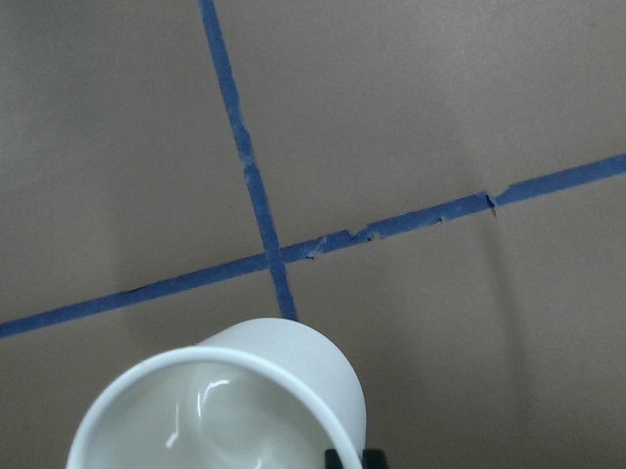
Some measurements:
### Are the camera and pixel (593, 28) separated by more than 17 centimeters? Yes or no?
Yes.

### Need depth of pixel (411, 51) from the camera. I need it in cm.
Estimated at 25 centimeters.

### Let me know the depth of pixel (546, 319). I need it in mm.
The depth is 241 millimeters.

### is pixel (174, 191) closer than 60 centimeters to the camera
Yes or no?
Yes.

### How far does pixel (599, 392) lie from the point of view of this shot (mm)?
Looks like 236 millimeters.

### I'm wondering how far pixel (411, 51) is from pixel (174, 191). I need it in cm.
Best guess: 16 centimeters.

